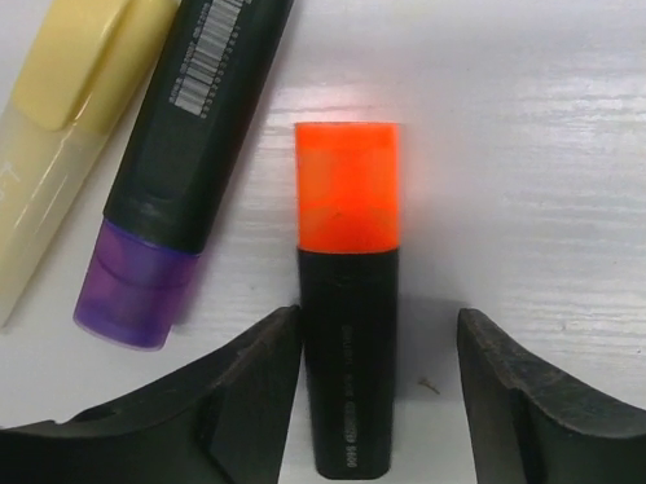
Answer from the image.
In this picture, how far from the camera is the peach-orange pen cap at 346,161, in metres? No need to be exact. Around 0.12 metres
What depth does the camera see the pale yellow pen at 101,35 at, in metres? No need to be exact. Around 0.11 metres
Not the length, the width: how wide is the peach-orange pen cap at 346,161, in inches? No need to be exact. Around 1 inch
